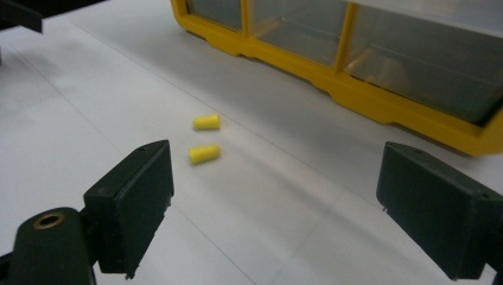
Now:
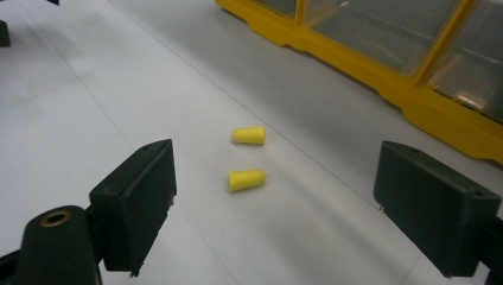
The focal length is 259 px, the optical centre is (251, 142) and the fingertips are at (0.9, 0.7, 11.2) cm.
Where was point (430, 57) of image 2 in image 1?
[341, 50]
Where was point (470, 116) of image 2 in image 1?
[377, 92]
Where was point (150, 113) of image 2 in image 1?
[124, 114]
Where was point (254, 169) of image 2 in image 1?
[210, 145]
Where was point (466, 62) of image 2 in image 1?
[375, 55]
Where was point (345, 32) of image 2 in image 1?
[283, 39]
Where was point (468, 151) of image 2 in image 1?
[379, 119]
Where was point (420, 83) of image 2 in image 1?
[339, 71]
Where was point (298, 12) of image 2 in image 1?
[244, 26]
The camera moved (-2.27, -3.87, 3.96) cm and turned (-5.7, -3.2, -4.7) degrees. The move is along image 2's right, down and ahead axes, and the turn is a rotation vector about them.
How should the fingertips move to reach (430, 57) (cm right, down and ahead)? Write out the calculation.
Same point in image 1: (341, 50)
Lens distortion: small
Without the rotation = (341, 50) rotated by (5.7, 3.2, 4.7) degrees = (371, 26)
Shift in x = 371 - 430 = -59 px
Pixels from centre = 371 - 251 = 120 px
Depth = (focal length × move right - pixels from centre × move ahead) / shift = (259 × (-2.27) - 120 × 3.96) / (-59) = (-587.93 - 475.2) / (-59) = -1063.13 / (-59) = 18.0 cm
Right of the camera ≈ 12.6 cm
Down from the camera ≈ -5.9 cm
From the fingertips = (right, down, depth) - fingertips = (12.6, -5.9, 18.0) - (0.9, 0.7, 11.2) = (11.7, -6.6, 6.8) cm
Between the fingers? no
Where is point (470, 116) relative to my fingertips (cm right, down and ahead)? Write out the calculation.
Same point in image 1: (377, 92)
Lens distortion: small
Without the rotation = (377, 92) rotated by (5.7, 3.2, 4.7) degrees = (404, 75)
Shift in x = 404 - 470 = -66 px
Pixels from centre = 404 - 251 = 153 px
Depth = (focal length × move right - pixels from centre × move ahead) / shift = (259 × (-2.27) - 153 × 3.96) / (-66) = (-587.93 - 605.88) / (-66) = -1193.81 / (-66) = 18.1 cm
Right of the camera ≈ 15.5 cm
Down from the camera ≈ -1.8 cm
From the fingertips = (right, down, depth) - fingertips = (15.5, -1.8, 18.1) - (0.9, 0.7, 11.2) = (14.6, -2.5, 6.9) cm
Between the fingers? no
